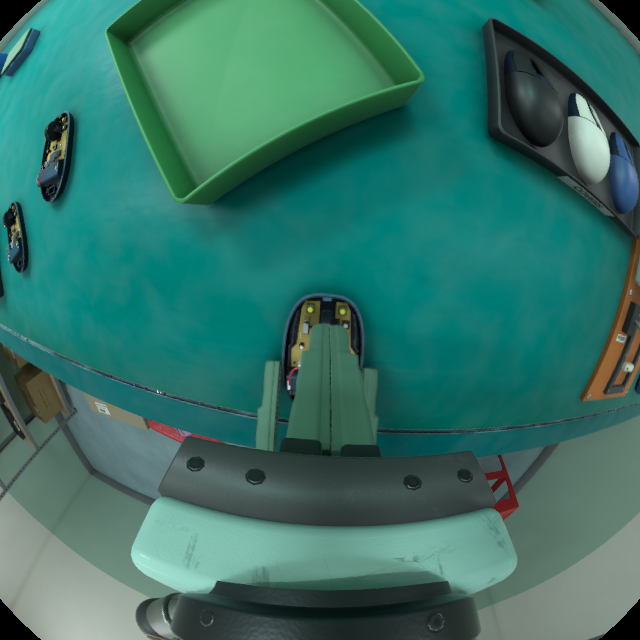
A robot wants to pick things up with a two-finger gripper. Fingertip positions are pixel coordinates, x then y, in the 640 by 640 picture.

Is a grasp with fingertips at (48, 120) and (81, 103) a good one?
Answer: No

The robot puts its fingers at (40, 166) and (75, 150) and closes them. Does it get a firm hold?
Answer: Yes

